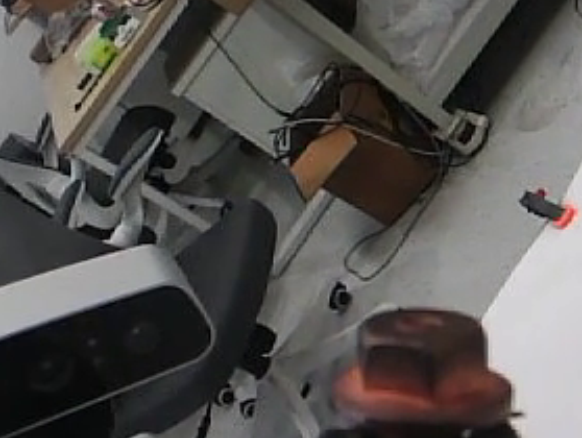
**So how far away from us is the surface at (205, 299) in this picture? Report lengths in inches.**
86.6

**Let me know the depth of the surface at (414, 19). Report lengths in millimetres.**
2668

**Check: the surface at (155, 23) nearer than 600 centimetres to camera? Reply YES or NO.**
YES

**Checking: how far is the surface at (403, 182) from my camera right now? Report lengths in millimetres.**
2641

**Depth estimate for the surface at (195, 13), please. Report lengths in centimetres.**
291.3

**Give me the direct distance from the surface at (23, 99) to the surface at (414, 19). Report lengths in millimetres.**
1771

